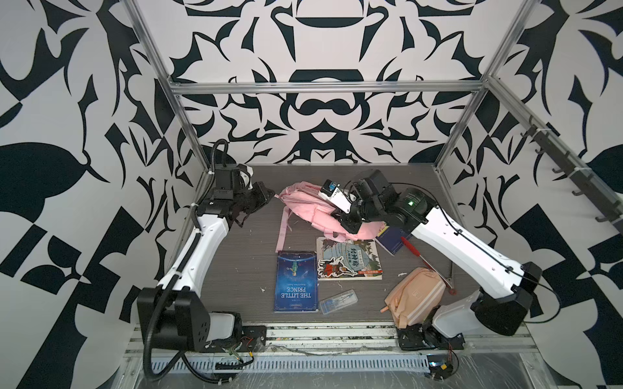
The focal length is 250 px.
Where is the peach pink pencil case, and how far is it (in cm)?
(411, 294), 82.9 cm
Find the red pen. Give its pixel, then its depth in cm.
(452, 291), 84.0 cm
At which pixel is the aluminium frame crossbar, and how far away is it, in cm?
(174, 88), 94.7 cm
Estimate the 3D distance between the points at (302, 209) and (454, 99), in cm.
82.1
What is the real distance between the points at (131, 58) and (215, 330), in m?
0.858
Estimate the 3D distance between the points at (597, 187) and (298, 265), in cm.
82.8
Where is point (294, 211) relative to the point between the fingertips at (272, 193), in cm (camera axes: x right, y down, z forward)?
7.9, 5.3, -8.6
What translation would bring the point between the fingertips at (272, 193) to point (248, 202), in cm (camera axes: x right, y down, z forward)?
-4.7, 2.4, -12.9
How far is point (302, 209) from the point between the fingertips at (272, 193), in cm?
15.0
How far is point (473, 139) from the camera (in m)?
1.039
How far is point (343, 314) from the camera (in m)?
0.806
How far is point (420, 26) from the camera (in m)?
0.814
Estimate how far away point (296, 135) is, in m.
1.161
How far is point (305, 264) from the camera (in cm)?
90.5
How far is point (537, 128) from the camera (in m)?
0.704
